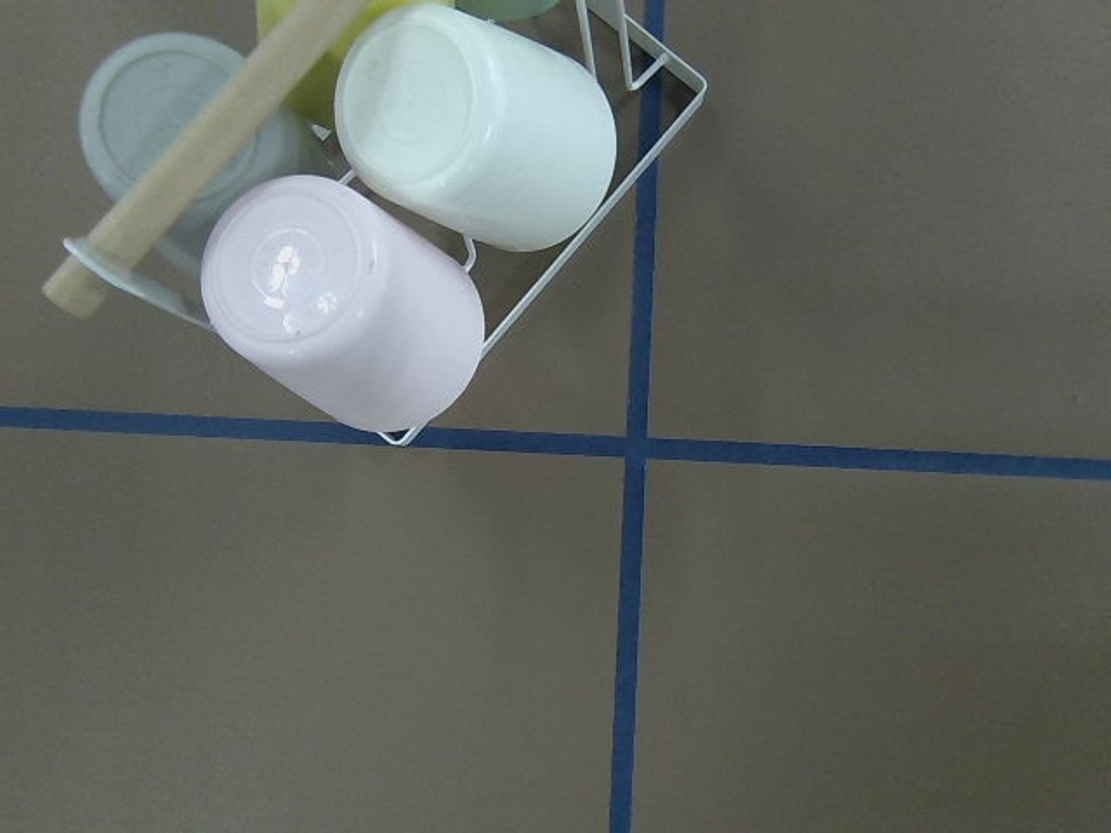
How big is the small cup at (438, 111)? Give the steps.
Real span: about 10.1 cm
Edges: (342, 70), (609, 184)
Span in the image = sqrt((609 - 342)^2 + (184 - 70)^2) = 290 px
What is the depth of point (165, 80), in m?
0.236
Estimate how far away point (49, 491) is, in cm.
39.0
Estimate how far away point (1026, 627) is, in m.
0.372
